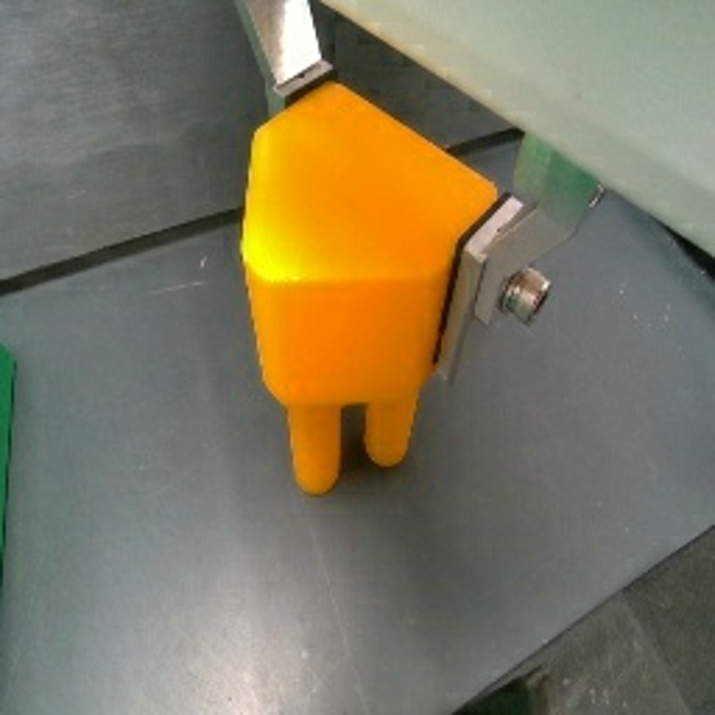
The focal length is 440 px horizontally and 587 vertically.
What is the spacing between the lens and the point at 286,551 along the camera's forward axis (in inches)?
6.74

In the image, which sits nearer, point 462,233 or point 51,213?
point 462,233

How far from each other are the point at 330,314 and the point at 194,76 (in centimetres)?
17.8

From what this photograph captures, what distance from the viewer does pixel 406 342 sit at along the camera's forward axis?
0.12 meters

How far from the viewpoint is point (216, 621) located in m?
0.16

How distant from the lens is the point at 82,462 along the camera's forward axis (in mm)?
184

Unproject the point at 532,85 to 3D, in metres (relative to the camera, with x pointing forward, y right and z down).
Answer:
(0.064, 0.027, -0.031)

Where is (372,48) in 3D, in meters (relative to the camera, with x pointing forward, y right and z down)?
(0.256, 0.014, -0.138)

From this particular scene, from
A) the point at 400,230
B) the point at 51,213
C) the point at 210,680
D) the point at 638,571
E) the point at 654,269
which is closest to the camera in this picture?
the point at 400,230

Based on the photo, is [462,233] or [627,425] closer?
[462,233]

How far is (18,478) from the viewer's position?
0.18 meters

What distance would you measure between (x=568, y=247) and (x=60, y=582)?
0.28 m

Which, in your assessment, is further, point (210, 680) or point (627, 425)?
point (627, 425)

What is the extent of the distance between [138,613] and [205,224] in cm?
15.5

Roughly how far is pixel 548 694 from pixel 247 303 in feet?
0.59

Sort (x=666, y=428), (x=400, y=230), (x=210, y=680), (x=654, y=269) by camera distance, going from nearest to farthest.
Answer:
(x=400, y=230)
(x=210, y=680)
(x=666, y=428)
(x=654, y=269)

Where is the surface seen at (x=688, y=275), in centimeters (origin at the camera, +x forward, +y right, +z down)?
(24.9, 19.5, -3.7)

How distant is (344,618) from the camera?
161 millimetres

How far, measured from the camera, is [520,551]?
0.572ft

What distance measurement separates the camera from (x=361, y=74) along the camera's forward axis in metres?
0.26

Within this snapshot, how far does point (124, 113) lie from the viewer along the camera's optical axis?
0.22 m

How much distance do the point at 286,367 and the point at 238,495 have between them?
76 millimetres
